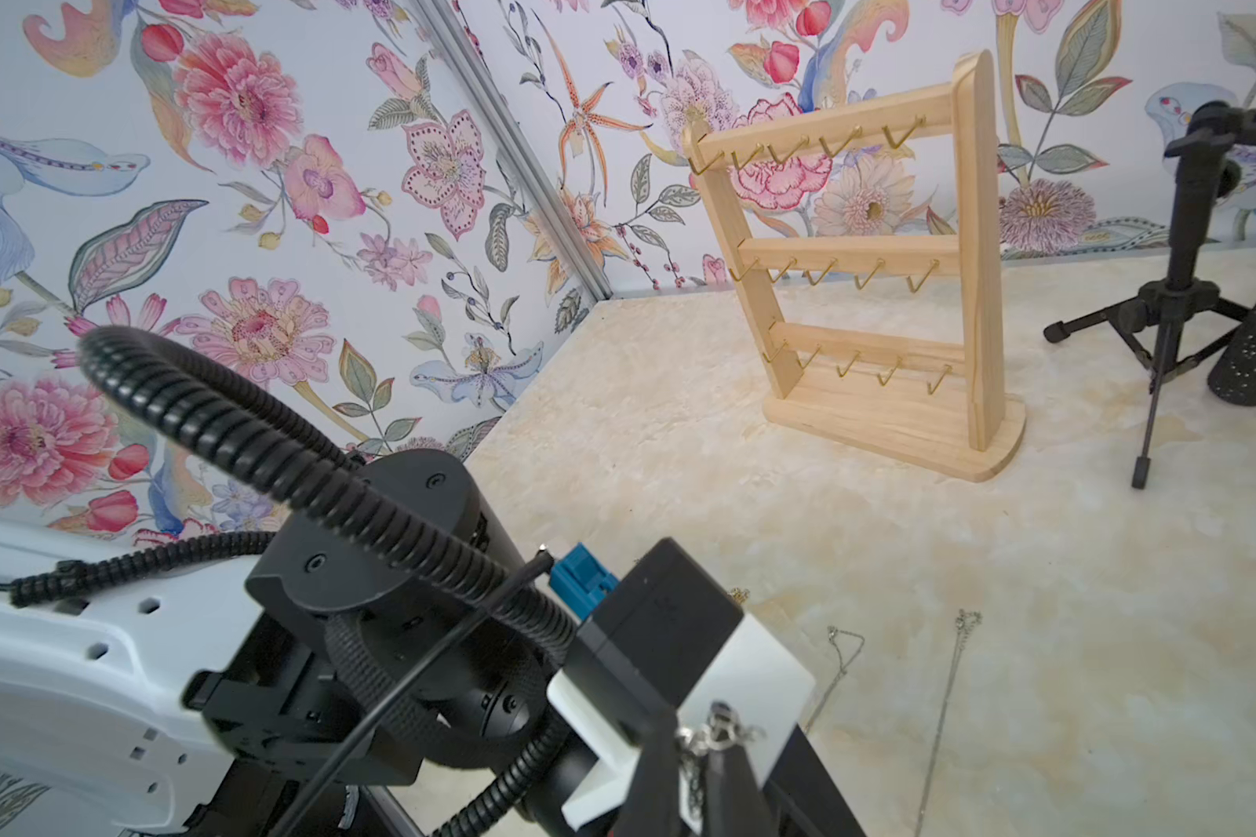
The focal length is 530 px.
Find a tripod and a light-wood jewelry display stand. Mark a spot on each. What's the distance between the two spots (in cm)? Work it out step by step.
Tripod: at (1170, 298), depth ≈ 36.0 cm
Light-wood jewelry display stand: at (951, 429), depth ≈ 46.5 cm
Difference in the image plane ≈ 12.8 cm
Depth difference = 46.5 − 36.0 = 10.5 cm
Straight-line distance = √(difference in the image plane² + depth difference²) = √(12.8² + 10.5²) = 16.6 cm
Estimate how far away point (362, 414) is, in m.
0.762
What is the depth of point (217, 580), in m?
0.208
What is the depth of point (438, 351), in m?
0.836
